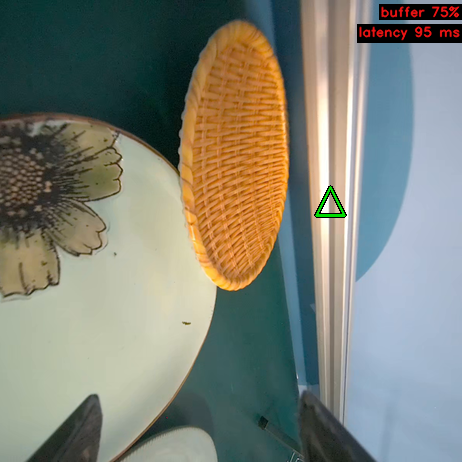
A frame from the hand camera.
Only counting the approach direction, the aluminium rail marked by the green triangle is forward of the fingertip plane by 13.8 centimetres.
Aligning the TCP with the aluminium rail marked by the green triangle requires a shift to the right.
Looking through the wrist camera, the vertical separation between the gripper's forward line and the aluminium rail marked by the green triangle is 3.3 centimetres up.
